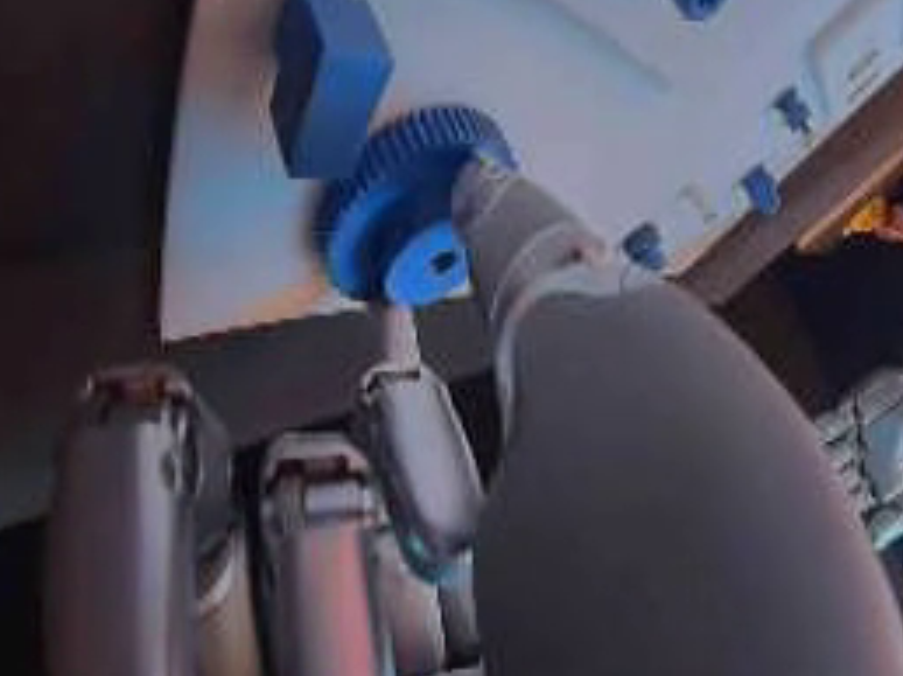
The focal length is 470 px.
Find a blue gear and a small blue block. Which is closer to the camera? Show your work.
Blue gear: pixel (386, 229), depth: about 12.4 cm
Small blue block: pixel (327, 40), depth: about 5.9 cm
Comparison: 5.9 < 12.4
Answer: small blue block
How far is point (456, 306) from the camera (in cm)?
22.5
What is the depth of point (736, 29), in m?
0.13
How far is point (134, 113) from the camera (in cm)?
7.0
